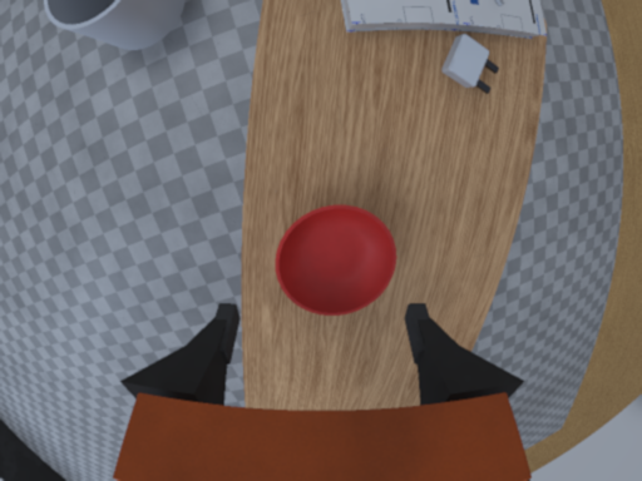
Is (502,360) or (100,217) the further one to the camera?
(502,360)

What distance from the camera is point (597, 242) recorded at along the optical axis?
31.4 cm

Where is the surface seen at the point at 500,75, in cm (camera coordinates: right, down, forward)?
(16.4, -15.0, 23.2)

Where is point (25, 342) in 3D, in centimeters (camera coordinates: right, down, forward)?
(-40.2, 13.9, 28.6)

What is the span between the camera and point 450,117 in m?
0.244

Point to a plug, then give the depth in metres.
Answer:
(468, 63), 0.212 metres

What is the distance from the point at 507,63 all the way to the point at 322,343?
0.330 m

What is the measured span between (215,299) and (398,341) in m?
0.194

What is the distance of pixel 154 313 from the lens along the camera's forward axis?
28.5 centimetres

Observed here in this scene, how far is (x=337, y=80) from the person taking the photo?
22.6 centimetres

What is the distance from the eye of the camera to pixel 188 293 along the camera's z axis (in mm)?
280

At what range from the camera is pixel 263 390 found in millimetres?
334

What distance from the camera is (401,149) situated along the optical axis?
0.251 metres

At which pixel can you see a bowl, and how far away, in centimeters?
[335, 259], 27.7 centimeters

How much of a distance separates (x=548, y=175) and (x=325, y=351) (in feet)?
0.992

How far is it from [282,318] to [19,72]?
1.218 ft

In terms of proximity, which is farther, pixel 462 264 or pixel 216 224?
pixel 462 264

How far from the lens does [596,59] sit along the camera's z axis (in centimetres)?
22.6
